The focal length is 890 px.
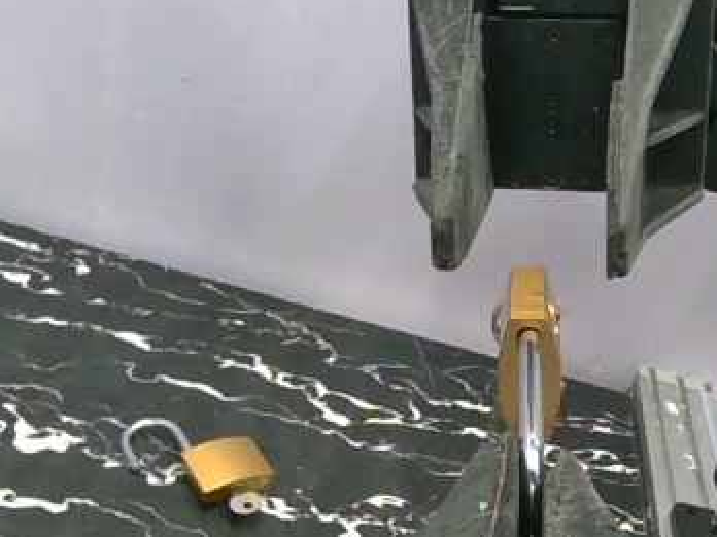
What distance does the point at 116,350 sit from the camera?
2.273 feet

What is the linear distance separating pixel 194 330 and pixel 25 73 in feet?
0.816

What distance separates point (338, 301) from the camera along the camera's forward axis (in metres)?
0.822

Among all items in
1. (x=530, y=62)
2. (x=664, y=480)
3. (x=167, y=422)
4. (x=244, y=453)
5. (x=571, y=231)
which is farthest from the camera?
(x=571, y=231)

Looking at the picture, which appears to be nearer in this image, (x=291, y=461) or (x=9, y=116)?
(x=291, y=461)

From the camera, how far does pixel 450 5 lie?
229 mm

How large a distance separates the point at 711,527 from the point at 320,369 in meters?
0.330

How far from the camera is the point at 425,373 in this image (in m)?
0.748

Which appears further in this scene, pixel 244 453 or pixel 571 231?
pixel 571 231

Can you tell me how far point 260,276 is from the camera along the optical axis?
2.701 ft

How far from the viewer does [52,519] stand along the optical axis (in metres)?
0.544

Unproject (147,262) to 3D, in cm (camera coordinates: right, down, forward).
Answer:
(-17.2, -0.3, 81.0)

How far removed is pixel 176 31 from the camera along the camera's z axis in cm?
75.2

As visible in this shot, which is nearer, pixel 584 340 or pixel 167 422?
pixel 167 422

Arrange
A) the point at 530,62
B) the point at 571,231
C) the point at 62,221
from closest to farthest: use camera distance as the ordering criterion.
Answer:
the point at 530,62, the point at 571,231, the point at 62,221

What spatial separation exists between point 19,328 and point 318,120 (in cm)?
27.2

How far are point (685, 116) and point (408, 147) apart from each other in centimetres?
51.6

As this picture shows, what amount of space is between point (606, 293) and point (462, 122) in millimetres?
616

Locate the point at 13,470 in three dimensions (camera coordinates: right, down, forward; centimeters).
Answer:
(-20.2, 12.3, 57.4)

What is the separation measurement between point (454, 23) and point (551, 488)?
14.3 cm

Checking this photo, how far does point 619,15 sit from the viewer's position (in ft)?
0.810

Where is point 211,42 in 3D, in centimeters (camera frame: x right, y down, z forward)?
(-10.8, -17.3, 75.0)

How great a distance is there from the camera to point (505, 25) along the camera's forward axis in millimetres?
255
